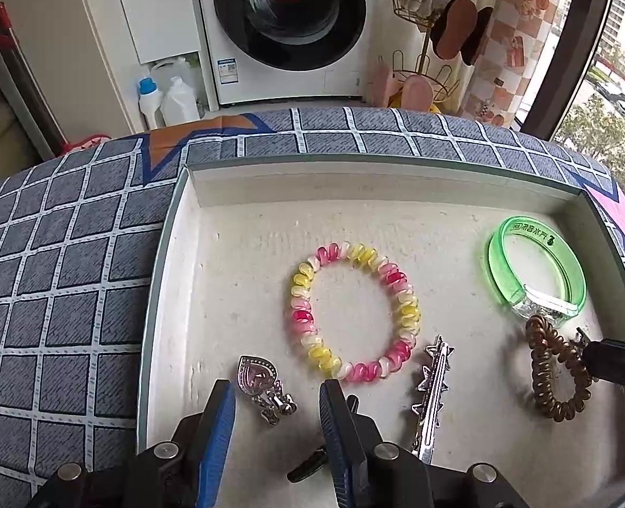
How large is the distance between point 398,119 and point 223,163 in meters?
0.161

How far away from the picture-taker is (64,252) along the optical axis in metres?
0.177

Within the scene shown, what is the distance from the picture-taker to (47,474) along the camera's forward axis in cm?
9.9

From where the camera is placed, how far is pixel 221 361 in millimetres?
142

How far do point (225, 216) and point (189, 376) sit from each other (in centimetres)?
9.6

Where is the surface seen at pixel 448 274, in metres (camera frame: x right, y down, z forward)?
(0.077, 0.009, 0.174)

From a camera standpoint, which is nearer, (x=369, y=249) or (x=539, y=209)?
(x=369, y=249)

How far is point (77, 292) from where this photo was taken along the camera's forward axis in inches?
6.34

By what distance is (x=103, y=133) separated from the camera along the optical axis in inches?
33.32

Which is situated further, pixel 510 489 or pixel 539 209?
pixel 539 209

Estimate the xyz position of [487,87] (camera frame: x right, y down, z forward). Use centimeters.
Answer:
(51.0, -49.5, 76.0)

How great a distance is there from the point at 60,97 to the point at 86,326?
932 millimetres

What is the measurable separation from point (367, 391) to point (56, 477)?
4.94 inches

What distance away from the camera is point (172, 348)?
133 millimetres

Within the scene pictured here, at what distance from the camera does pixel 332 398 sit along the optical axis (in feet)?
0.341

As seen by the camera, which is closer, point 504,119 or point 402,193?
point 402,193

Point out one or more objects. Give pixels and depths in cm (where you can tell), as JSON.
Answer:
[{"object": "green bangle", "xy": [536, 274]}, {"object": "washing machine", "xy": [290, 11]}, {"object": "pink heart clip", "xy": [263, 386], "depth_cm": 13.2}, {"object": "black clip", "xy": [309, 466], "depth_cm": 10.7}, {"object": "pink-and-yellow coil bracelet", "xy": [353, 312]}, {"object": "brown coil tie", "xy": [555, 374]}]

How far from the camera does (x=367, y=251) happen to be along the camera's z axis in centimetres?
16.9
